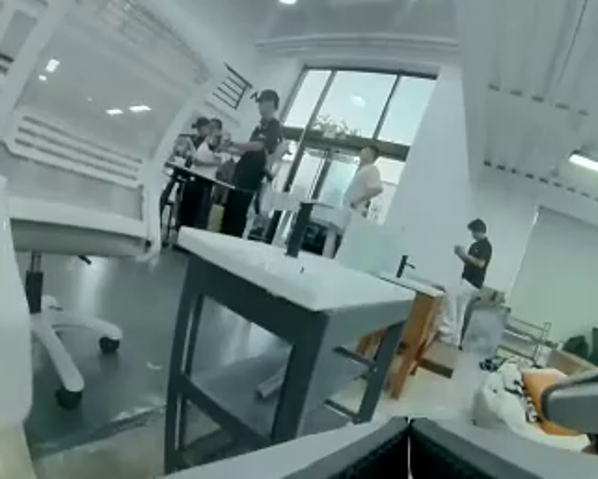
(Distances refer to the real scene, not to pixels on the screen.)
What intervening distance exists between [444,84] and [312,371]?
5.623 m

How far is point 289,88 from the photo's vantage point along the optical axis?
6.531 metres

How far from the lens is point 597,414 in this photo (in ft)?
0.255

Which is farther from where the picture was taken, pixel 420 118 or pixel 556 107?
pixel 420 118

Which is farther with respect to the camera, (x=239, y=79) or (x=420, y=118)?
(x=239, y=79)

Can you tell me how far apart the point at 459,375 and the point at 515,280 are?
2.211 metres

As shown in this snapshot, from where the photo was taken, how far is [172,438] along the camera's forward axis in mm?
683

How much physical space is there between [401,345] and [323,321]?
146.2 centimetres

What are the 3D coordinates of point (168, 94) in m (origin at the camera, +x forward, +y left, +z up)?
(0.689, 0.333, 0.350)

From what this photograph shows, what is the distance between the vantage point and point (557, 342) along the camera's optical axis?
281.5 centimetres

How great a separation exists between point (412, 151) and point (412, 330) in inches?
149.27

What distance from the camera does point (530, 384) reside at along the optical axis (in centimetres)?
123.6

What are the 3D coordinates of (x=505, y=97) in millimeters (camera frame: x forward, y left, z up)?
(2275, -1982, 1588)

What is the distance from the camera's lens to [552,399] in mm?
105

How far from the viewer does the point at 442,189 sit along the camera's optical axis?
164.11 inches

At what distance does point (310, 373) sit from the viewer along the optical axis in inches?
18.10

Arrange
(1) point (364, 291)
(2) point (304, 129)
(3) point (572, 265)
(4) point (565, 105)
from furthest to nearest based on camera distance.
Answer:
(2) point (304, 129) → (3) point (572, 265) → (4) point (565, 105) → (1) point (364, 291)

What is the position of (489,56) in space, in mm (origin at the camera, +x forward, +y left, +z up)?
(1899, -1483, 1693)

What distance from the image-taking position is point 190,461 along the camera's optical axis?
664 mm

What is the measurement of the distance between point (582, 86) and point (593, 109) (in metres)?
0.320

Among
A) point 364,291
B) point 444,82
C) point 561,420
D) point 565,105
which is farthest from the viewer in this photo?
point 444,82

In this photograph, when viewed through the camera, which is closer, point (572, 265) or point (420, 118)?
point (572, 265)

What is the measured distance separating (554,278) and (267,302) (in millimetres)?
4618
